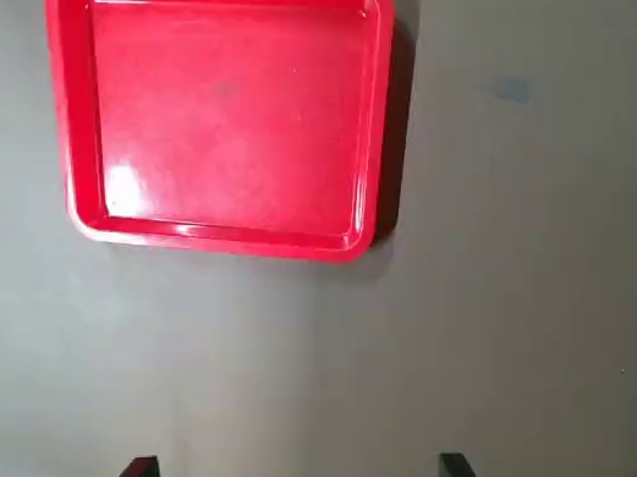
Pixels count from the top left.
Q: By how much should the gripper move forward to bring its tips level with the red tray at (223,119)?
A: Something like 35.5 centimetres.
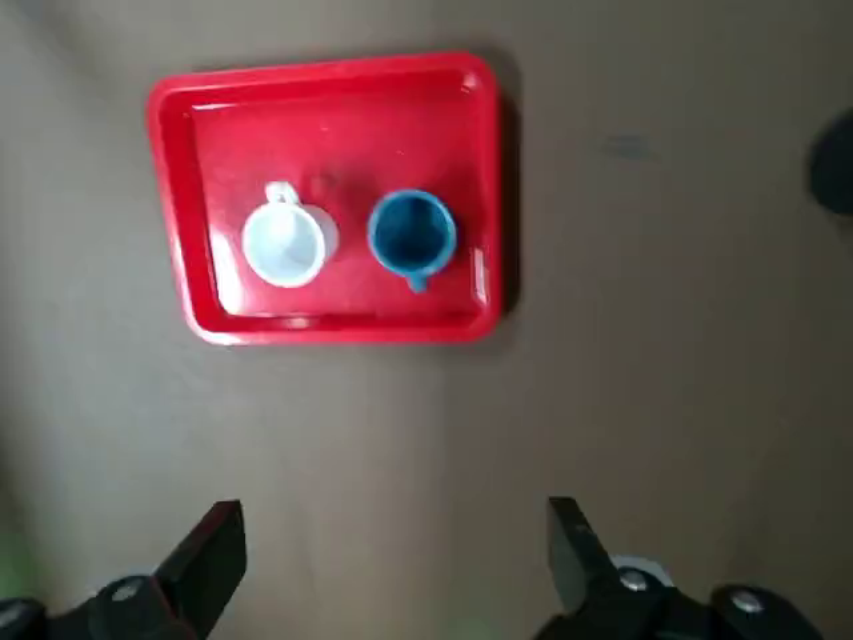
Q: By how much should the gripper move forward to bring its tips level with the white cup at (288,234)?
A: Something like 35.9 centimetres.
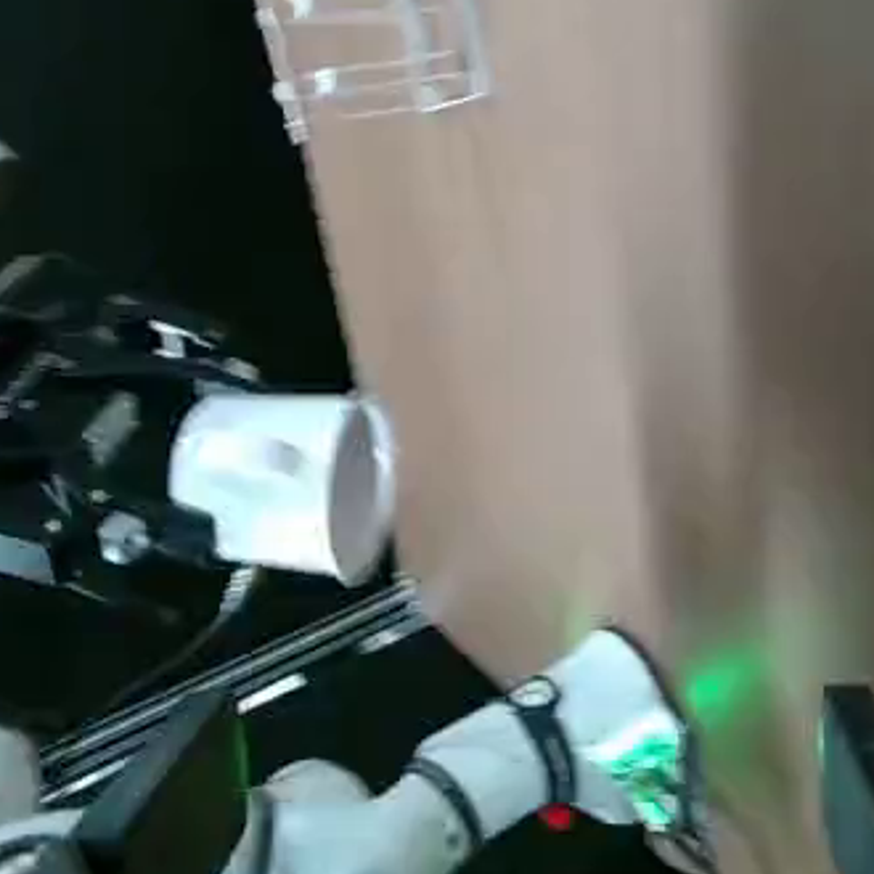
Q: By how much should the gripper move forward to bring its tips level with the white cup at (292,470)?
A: Something like 20.4 centimetres.
